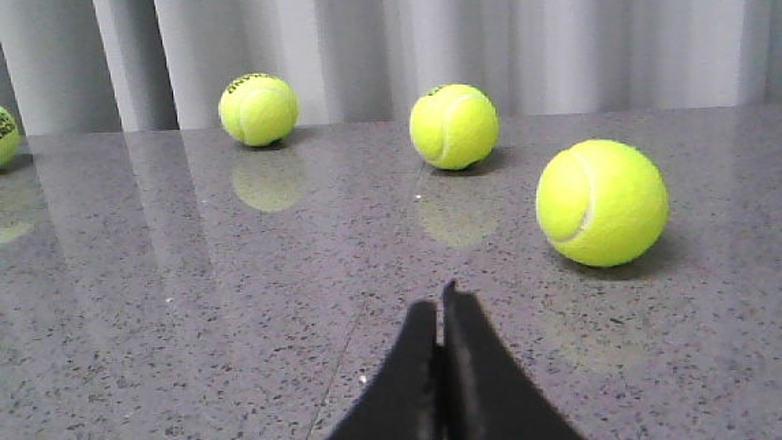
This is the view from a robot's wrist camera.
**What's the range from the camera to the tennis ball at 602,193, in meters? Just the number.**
0.328

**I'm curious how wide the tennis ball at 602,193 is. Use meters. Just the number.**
0.065

